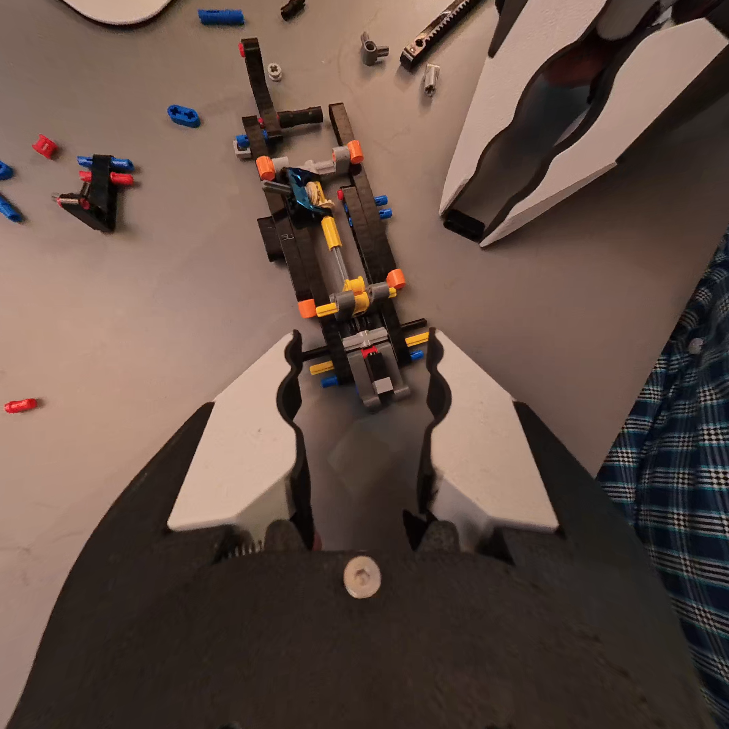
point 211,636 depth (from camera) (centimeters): 4
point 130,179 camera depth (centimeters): 16
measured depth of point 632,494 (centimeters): 18
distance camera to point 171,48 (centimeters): 17
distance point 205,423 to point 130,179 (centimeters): 15
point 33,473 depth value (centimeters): 14
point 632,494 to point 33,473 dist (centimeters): 31
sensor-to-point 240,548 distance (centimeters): 6
